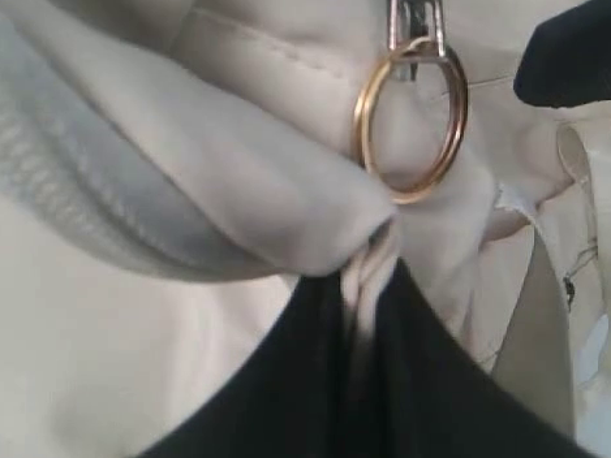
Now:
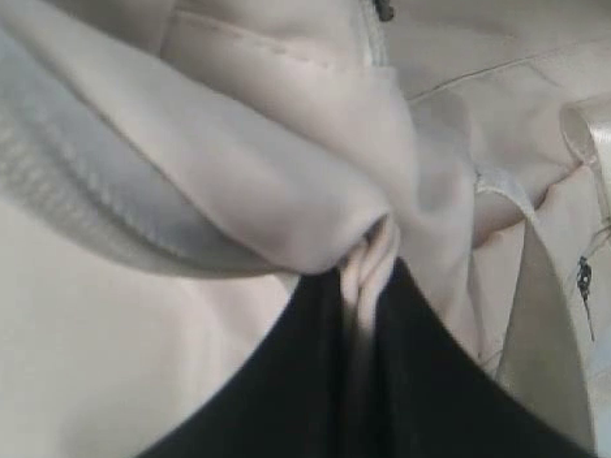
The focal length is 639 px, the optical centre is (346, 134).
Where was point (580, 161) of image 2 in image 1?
[572, 180]
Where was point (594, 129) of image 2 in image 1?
[590, 150]
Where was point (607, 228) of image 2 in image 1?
[592, 248]
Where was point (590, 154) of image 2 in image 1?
[583, 174]
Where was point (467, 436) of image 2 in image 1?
on the gripper
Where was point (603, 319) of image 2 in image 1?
[579, 336]
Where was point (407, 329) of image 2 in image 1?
on the gripper
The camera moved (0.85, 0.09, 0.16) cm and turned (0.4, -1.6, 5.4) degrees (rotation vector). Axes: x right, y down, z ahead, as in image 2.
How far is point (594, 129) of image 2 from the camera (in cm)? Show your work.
Match in image 1: (590, 150)
Lens distortion: small
Without the rotation = (590, 150) rotated by (-0.4, 1.6, -5.4) degrees = (611, 131)
Disparity in x = 611 - 594 = 17 px
Pixels from centre = 611 - 346 = 265 px
Depth = (focal length * move right - pixels from centre * move ahead) / disparity = (639 * 0.85 - 265 * 0.16) / 17 = (543.15 - 42.4) / 17 = 500.75 / 17 = 29.5 cm
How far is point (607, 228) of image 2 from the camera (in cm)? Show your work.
Match in image 1: (592, 248)
Lens distortion: small
Without the rotation = (592, 248) rotated by (-0.4, 1.6, -5.4) degrees = (623, 229)
Disparity in x = 623 - 607 = 16 px
Pixels from centre = 623 - 346 = 277 px
Depth = (focal length * move right - pixels from centre * move ahead) / disparity = (639 * 0.85 - 277 * 0.16) / 16 = (543.15 - 44.32) / 16 = 498.83 / 16 = 31.2 cm
